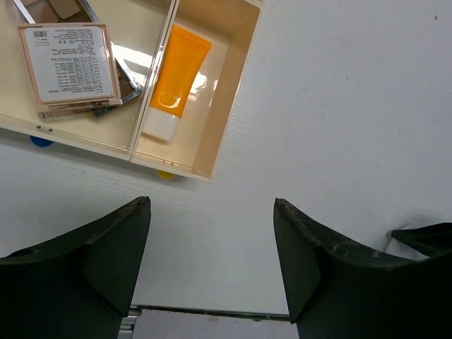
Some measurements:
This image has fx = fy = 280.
Input: With x increasing to the right across the image, is the x-coordinate of the palette greater than that of the orange white-capped tube?
Output: no
Input: Filling the blank in 'the palette is to the ___ of the orange white-capped tube', which word makes it true, right or left?
Output: left
